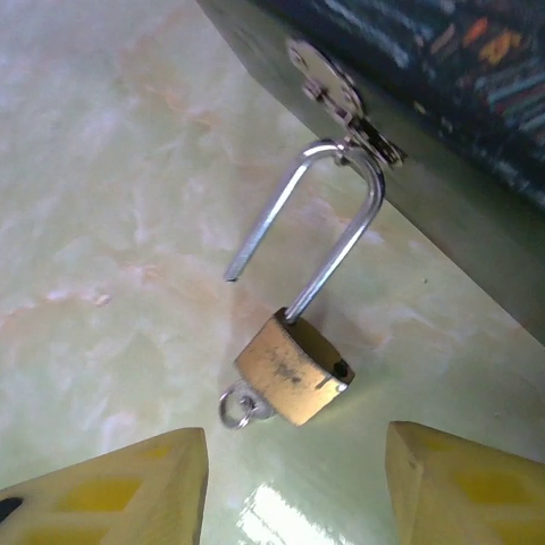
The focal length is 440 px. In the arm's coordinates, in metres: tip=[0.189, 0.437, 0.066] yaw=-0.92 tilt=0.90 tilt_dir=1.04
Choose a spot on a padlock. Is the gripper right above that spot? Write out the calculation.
Padlock: pixel (291, 368)
Where the gripper would land: (367, 445)
Gap right in the image ≈ -0.014 m
Gap up in the image ≈ 0.022 m
Image right, in the arm's axes = (cos(yaw), sin(yaw)) = (cos(-0.92), sin(-0.92)) = (0.606, -0.796)
Image up, in the arm's axes = (-sin(yaw), cos(yaw)) = (0.796, 0.606)
Move = gap right × image right + gap up × image up = -0.014 × (0.606, -0.796) + 0.022 × (0.796, 0.606) = (0.009, 0.024) m
New position = tip + move = (0.189, 0.437) + (0.009, 0.024) = (0.198, 0.461) m
Length of the move = √(0.009² + 0.024²) = 0.026 m
Lined up (within 0.02 m)? 0.026 ≥ 0.02, so no
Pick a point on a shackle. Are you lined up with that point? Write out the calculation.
Shackle: pixel (348, 234)
Where the gripper would land: (367, 445)
Gap right in the image ≈ 0.012 m (as if seen from straight overhead; perspective puts the point's pixel left of the landing spot)
Gap up in the image ≈ 0.051 m
Image right, in the arm's axes = (cos(yaw), sin(yaw)) = (cos(-0.92), sin(-0.92)) = (0.606, -0.796)
Image up, in the arm's axes = (-sin(yaw), cos(yaw)) = (0.796, 0.606)
Move = gap right × image right + gap up × image up = 0.012 × (0.606, -0.796) + 0.051 × (0.796, 0.606) = (0.048, 0.021) m
New position = tip + move = (0.189, 0.437) + (0.048, 0.021) = (0.237, 0.458) m
Length of the move = √(0.048² + 0.021²) = 0.052 m
Lined up (within 0.02 m)? 0.052 ≥ 0.02, so no
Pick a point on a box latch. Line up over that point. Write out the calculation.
Box latch: pixel (343, 107)
Where the gripper would land: (367, 445)
Gap right in the image ≈ 0.024 m (as if seen from straight overhead; perspective puts the point's pixel left of the landing spot)
Gap up in the image ≈ 0.061 m
Image right, in the arm's axes = (cos(yaw), sin(yaw)) = (cos(-0.92), sin(-0.92)) = (0.606, -0.796)
Image up, in the arm's axes = (-sin(yaw), cos(yaw)) = (0.796, 0.606)
Move = gap right × image right + gap up × image up = 0.024 × (0.606, -0.796) + 0.061 × (0.796, 0.606) = (0.063, 0.018) m
New position = tip + move = (0.189, 0.437) + (0.063, 0.018) = (0.252, 0.455) m
Length of the move = √(0.063² + 0.018²) = 0.066 m
Lined up before the move (within 0.02 m)? 0.066 ≥ 0.02, so no
